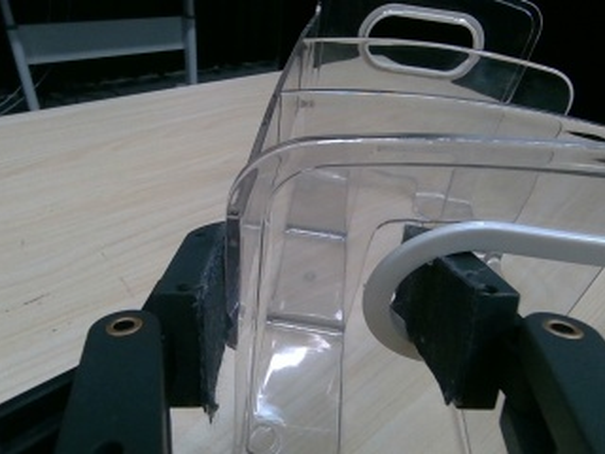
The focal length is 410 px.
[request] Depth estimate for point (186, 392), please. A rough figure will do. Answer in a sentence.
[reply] That's 7 cm.
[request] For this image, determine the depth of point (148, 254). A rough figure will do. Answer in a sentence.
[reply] It's about 25 cm away.
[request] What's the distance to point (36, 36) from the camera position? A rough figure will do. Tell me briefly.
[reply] Roughly 161 cm from the viewpoint.
